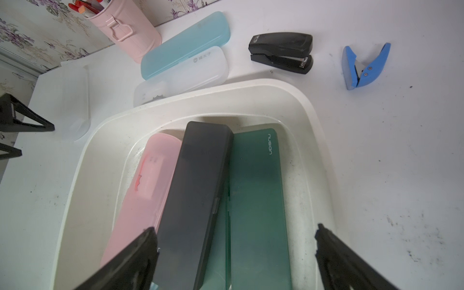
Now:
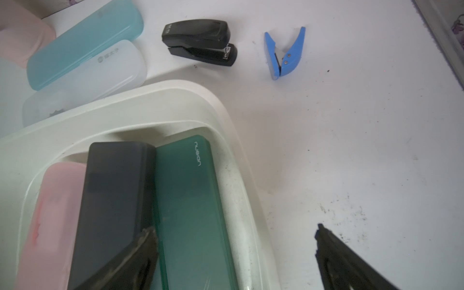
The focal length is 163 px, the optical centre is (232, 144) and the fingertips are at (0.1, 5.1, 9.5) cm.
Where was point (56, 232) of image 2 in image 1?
[152, 184]
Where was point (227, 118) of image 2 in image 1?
[314, 116]
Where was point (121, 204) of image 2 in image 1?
[206, 171]
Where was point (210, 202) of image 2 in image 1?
[276, 188]
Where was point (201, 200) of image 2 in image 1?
[268, 185]
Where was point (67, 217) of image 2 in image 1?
[160, 175]
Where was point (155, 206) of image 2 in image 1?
[227, 180]
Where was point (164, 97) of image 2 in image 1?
[254, 92]
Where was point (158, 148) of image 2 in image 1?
[235, 134]
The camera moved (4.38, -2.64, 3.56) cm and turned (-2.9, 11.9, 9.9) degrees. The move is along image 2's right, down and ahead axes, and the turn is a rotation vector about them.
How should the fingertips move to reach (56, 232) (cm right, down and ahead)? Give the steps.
Same point in image 1: (152, 184)
Lens distortion: small
Without the rotation = (152, 184) rotated by (2.9, -11.9, -9.9) degrees = (115, 198)
Disparity in x = 115 - 56 = 59 px
Pixels from centre = 115 - 232 = -117 px
Depth = (focal length * move right - pixels from centre * move ahead) / disparity = (163 * 4.38 - (-117) * 3.56) / 59 = (713.94 - (-416.52)) / 59 = 1130.46 / 59 = 19.2 cm
Right of the camera ~ -20.8 cm
Down from the camera ~ 9.7 cm
Offset = (right, down, depth) - fingertips = (-20.8, 9.7, 19.2) - (0.1, 5.1, 9.5) = (-20.9, 4.6, 9.7) cm
If I closed now, would that point be between the fingertips? no
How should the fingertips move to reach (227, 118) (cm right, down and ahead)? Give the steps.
Same point in image 1: (314, 116)
Lens distortion: small
Without the rotation = (314, 116) rotated by (2.9, -11.9, -9.9) degrees = (270, 100)
Disparity in x = 270 - 227 = 43 px
Pixels from centre = 270 - 232 = 38 px
Depth = (focal length * move right - pixels from centre * move ahead) / disparity = (163 * 4.38 - 38 * 3.56) / 43 = (713.94 - 135.28) / 43 = 578.66 / 43 = 13.5 cm
Right of the camera ~ -0.4 cm
Down from the camera ~ -2.0 cm
Offset = (right, down, depth) - fingertips = (-0.4, -2.0, 13.5) - (0.1, 5.1, 9.5) = (-0.5, -7.1, 4.0) cm
If I closed now, would that point be between the fingertips? no
